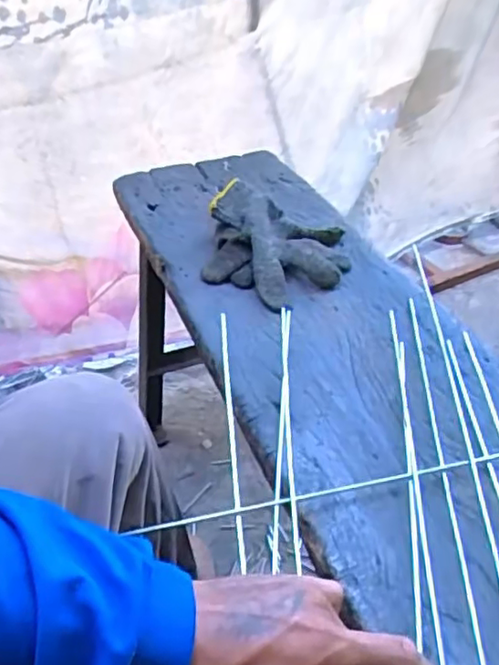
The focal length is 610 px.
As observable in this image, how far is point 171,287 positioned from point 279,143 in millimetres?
552

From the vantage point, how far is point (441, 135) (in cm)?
139.0

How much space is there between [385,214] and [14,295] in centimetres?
76.6

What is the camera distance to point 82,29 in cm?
92.0

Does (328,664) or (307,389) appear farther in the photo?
(307,389)

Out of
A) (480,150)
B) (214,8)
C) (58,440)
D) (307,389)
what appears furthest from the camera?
(480,150)

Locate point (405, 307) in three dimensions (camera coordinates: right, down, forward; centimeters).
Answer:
(16.1, -2.6, 63.1)

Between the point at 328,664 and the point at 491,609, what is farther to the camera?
the point at 491,609

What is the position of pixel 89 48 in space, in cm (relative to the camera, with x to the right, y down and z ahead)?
(-25.0, -44.4, 94.4)

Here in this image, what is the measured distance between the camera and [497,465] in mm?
472

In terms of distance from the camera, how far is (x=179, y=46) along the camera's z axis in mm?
1025

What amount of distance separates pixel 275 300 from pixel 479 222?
0.982 metres

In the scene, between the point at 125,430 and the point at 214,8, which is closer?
the point at 125,430

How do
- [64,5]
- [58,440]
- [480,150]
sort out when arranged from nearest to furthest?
1. [58,440]
2. [64,5]
3. [480,150]

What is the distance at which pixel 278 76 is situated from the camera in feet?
3.567

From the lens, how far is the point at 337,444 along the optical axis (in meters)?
0.493

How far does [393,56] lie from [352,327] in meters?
0.773

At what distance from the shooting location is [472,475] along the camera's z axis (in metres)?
0.467

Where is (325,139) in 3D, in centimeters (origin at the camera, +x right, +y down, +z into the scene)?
(14.6, -37.4, 117.2)

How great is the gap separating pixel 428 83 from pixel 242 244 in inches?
32.98

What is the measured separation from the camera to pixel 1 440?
0.371 meters

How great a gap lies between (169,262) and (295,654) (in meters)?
0.473

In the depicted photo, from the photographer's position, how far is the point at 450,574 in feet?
1.339
